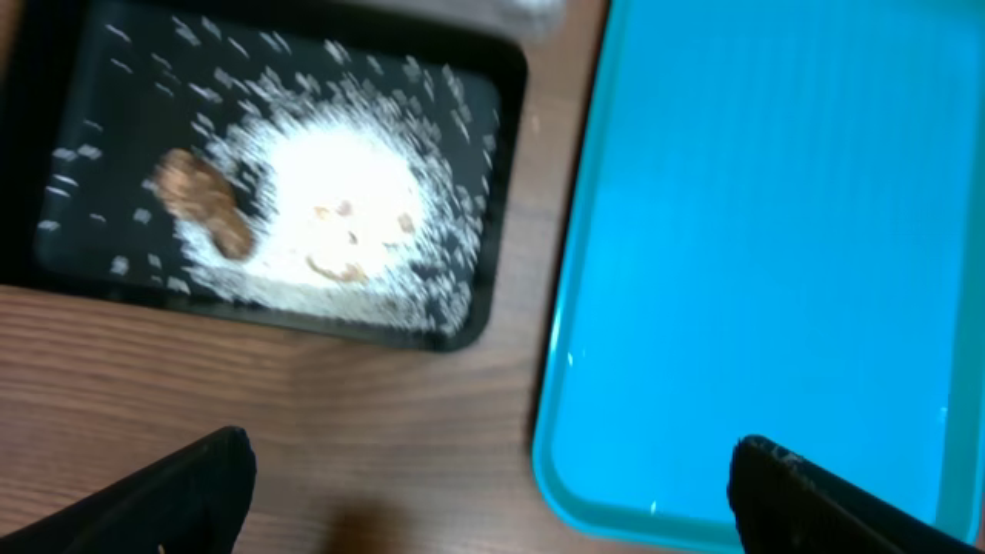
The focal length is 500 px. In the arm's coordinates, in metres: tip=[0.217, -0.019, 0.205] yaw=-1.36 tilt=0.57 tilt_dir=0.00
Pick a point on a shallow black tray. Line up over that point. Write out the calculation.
Shallow black tray: pixel (46, 85)
Spot straight below the gripper: (443, 369)
Offset right in the picture ≈ -0.222 m
Offset up in the picture ≈ 0.156 m
Picture right, in the arm's axes = (cos(yaw), sin(yaw)) = (cos(-1.36), sin(-1.36)) = (0.209, -0.978)
Picture up, in the arm's axes = (-sin(yaw), cos(yaw)) = (0.978, 0.209)
Move = offset right × picture right + offset up × picture up = -0.222 × (0.209, -0.978) + 0.156 × (0.978, 0.209) = (0.106, 0.250) m
New position = tip + move = (0.217, -0.019) + (0.106, 0.250) = (0.323, 0.231) m
Distance to move = √(0.106² + 0.250²) = 0.272 m
Lined up before moving (within 0.02 m)? 0.272 ≥ 0.02, so no
